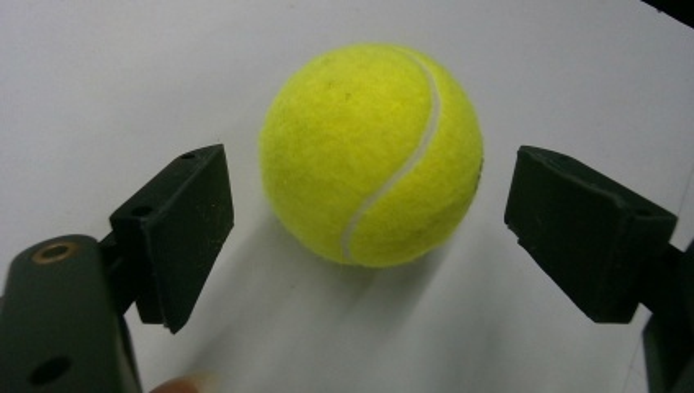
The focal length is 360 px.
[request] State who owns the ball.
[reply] Can't tell from the photo.
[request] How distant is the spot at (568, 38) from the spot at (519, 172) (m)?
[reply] about 0.178 m
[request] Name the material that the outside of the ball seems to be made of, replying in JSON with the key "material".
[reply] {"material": "felt"}
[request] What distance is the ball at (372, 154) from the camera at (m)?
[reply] about 0.079 m
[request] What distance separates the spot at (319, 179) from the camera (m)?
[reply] about 0.083 m
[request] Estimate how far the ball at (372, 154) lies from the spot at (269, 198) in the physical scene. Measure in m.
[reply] about 0.036 m
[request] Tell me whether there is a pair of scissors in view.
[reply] No, there are no scissors.
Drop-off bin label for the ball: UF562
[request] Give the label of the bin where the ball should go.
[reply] The ball should go in the bin labelled UF562.
